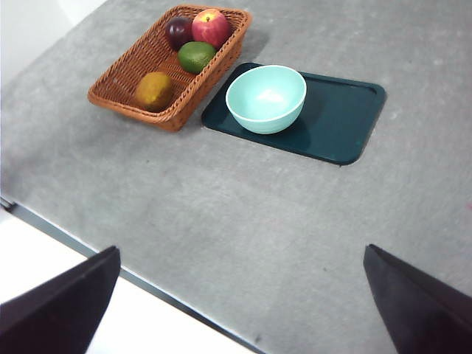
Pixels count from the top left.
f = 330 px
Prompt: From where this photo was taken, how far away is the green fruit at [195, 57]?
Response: Estimated at 23.0 in.

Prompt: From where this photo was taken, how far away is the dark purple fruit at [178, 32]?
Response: Estimated at 24.6 in.

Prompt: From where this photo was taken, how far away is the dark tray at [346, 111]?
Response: Estimated at 20.0 in.

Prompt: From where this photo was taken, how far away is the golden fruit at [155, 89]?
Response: Estimated at 21.9 in.

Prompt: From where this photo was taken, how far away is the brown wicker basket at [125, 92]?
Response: Estimated at 24.3 in.

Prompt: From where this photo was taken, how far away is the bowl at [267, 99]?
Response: Estimated at 21.3 in.

